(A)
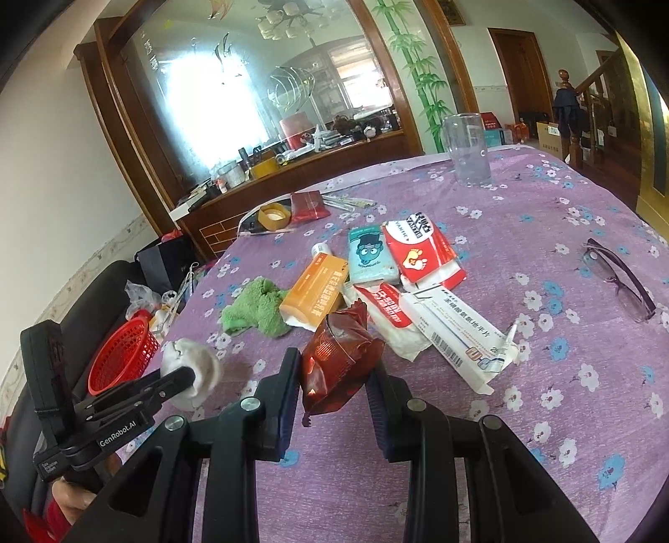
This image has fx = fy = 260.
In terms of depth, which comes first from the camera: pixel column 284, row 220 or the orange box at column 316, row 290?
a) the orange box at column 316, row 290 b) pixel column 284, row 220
a
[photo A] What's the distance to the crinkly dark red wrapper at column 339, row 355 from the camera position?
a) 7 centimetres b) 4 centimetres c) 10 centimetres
c
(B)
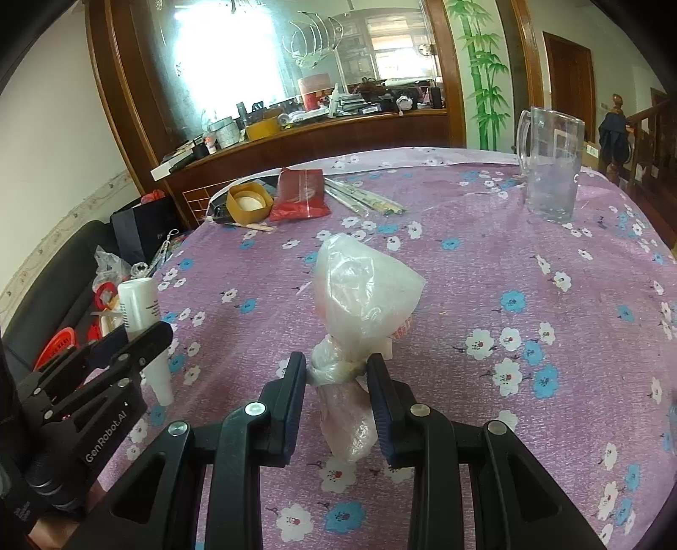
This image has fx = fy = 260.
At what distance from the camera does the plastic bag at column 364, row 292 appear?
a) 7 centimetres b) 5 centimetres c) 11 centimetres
c
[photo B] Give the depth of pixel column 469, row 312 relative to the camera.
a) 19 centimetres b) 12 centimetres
a
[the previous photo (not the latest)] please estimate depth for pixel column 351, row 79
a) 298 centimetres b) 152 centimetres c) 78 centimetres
c
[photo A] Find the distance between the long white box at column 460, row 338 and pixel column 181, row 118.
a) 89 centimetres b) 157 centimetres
b
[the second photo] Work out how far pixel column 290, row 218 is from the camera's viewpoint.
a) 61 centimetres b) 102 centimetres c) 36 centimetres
c
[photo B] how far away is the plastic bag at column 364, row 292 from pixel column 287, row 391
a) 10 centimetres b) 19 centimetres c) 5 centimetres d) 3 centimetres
c
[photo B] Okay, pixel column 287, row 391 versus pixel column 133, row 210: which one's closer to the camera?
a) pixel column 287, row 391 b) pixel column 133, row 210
a
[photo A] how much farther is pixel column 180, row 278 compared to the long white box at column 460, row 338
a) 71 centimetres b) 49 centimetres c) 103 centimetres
c
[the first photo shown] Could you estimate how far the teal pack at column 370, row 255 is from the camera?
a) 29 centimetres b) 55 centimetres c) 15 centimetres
a
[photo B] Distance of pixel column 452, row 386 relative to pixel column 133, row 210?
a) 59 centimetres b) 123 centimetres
b
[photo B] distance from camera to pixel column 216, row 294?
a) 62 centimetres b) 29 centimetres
b
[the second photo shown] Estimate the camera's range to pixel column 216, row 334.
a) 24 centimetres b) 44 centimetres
a
